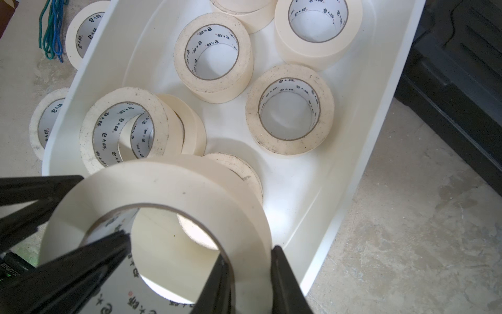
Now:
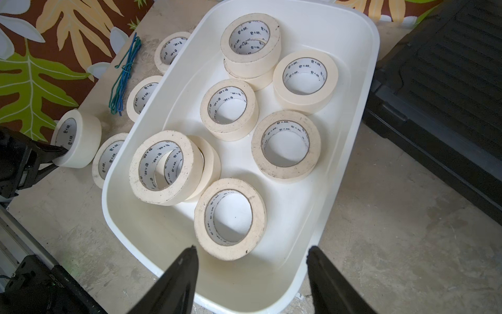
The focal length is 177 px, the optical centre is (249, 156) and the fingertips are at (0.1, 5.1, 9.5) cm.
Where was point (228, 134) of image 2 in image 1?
[214, 95]
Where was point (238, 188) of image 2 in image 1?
[229, 165]
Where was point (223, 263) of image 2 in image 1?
[211, 252]
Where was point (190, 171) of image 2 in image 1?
[165, 146]
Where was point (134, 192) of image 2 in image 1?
[90, 173]
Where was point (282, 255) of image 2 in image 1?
[281, 239]
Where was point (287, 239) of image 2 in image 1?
[287, 222]
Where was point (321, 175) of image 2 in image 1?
[331, 151]
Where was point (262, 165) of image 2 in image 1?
[259, 137]
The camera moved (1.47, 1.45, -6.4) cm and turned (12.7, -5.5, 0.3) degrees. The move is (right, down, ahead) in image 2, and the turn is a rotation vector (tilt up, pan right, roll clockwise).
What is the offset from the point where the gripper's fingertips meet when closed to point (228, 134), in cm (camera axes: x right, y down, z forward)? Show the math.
Same point in image 1: (214, 95)
Lens distortion: small
Without the rotation = (214, 95) rotated by (-12.7, 5.5, -0.3) degrees = (232, 137)
Shift in x = 232 - 228 = 4 px, too small to triangulate
Depth ≈ 33.3 cm
Right of the camera ≈ -4.0 cm
Down from the camera ≈ -3.8 cm
From the fingertips = (right, down, depth) - fingertips = (-4.0, -3.8, 33.3) - (0.1, 5.1, 9.5) = (-4.1, -8.9, 23.8) cm
Would the fingertips close on that exact spot? no
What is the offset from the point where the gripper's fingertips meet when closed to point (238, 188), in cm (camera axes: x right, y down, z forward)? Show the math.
Same point in image 1: (229, 165)
Lens distortion: small, but non-square pixels can throw off triangulation
Depth ≈ 29.0 cm
Right of the camera ≈ -1.9 cm
Down from the camera ≈ 4.8 cm
From the fingertips = (right, down, depth) - fingertips = (-1.9, 4.8, 29.0) - (0.1, 5.1, 9.5) = (-2.0, -0.3, 19.5) cm
Would the fingertips close on that exact spot? no
